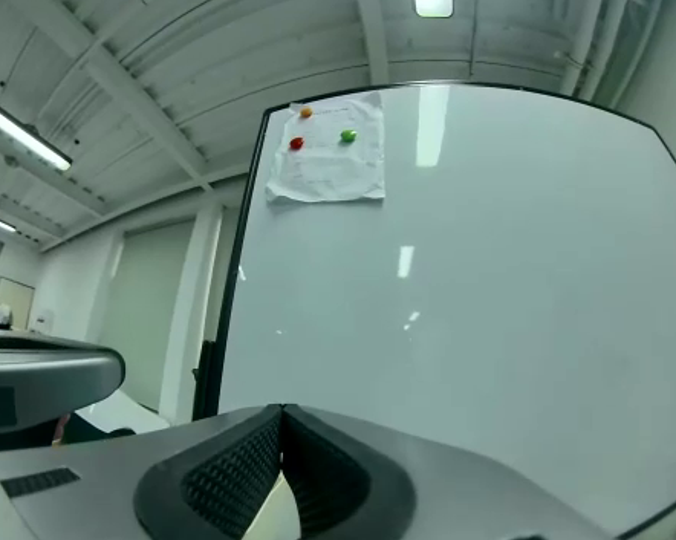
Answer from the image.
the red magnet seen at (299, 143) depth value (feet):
1.4
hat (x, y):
no hat in view
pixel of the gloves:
not in the image
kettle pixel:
not visible
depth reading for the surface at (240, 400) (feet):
0.9
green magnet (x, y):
(346, 135)
